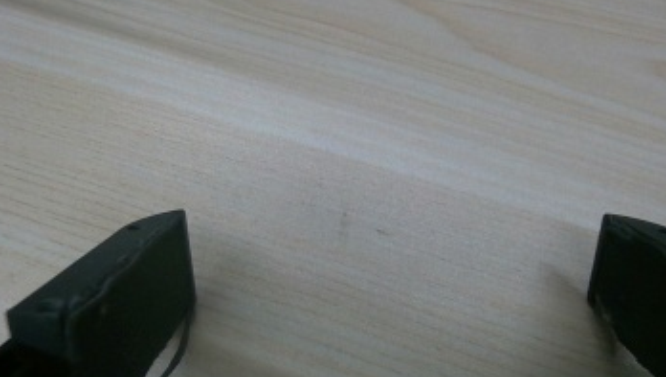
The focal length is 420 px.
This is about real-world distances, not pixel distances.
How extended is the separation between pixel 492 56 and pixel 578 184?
5.0cm

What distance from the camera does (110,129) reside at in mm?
124

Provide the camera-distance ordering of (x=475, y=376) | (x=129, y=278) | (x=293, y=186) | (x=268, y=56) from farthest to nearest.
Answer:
(x=268, y=56)
(x=293, y=186)
(x=475, y=376)
(x=129, y=278)

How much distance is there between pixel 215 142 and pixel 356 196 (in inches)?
1.72

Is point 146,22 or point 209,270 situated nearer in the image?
point 209,270

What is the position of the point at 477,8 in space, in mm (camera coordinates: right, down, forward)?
(51, -63, 145)

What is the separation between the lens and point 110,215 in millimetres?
111

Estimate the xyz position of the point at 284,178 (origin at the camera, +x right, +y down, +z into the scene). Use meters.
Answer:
(-0.013, -0.003, 0.115)

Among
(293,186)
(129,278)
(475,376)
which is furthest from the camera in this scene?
(293,186)

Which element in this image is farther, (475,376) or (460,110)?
(460,110)

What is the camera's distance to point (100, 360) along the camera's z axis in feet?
0.187

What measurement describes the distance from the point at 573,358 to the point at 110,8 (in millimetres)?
176

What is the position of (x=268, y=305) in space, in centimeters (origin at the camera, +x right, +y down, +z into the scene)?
(-1.5, 2.8, 9.9)

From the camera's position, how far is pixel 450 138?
4.70 inches

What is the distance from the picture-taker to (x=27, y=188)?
4.55 inches

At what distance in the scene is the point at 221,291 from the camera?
0.101 m

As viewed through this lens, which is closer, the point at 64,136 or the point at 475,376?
the point at 475,376

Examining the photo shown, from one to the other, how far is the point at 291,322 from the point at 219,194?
4.0 centimetres

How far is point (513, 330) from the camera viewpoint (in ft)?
0.308

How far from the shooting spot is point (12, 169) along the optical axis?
0.389ft

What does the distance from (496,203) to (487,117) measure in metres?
0.029

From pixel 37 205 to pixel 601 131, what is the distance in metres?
0.159

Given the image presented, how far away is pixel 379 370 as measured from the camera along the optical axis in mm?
91
